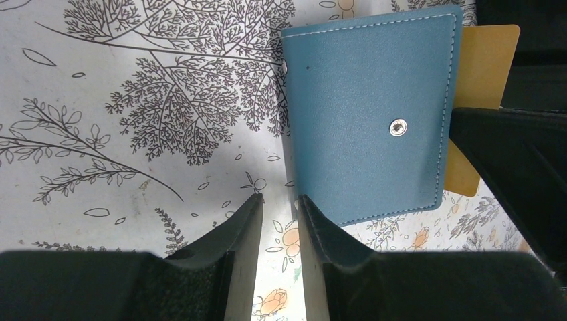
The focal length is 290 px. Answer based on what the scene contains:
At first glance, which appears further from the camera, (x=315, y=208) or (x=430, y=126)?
(x=430, y=126)

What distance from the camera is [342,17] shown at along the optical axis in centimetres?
14.9

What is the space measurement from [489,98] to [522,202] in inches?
2.00

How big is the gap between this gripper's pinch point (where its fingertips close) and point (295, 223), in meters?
0.027

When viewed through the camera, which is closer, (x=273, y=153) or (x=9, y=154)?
(x=9, y=154)

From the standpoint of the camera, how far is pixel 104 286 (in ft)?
0.100

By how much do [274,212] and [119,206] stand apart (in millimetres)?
76

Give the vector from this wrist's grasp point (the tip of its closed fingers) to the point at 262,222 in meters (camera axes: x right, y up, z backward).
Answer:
(-0.010, -0.013, -0.008)

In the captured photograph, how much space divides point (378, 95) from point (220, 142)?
3.00 inches

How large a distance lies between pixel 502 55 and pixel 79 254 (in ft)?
0.534

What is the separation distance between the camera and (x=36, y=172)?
10.3cm

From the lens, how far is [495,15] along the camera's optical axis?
19.4 centimetres

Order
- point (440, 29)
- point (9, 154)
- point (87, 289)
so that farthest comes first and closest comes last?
1. point (440, 29)
2. point (9, 154)
3. point (87, 289)

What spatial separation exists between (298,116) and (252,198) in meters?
0.044

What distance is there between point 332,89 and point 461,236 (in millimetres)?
236

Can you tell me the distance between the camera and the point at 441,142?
0.143m

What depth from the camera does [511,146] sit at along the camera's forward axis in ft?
0.422

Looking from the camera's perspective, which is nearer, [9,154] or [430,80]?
[9,154]

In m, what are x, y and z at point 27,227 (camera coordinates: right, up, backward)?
(-0.096, -0.024, -0.106)

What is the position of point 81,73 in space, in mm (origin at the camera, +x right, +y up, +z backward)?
(-73, 32, -102)

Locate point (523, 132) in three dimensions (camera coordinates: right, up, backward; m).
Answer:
(0.104, 0.013, -0.124)

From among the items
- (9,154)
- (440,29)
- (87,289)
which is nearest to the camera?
(87,289)

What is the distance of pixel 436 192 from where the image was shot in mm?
155

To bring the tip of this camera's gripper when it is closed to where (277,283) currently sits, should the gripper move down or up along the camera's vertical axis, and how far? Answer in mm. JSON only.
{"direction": "down", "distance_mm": 54}

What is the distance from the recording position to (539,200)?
12.6 cm

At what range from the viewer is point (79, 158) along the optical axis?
0.108 meters

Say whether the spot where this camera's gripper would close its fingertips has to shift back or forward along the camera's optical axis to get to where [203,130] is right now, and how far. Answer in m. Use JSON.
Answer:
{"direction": "back", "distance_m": 0.020}
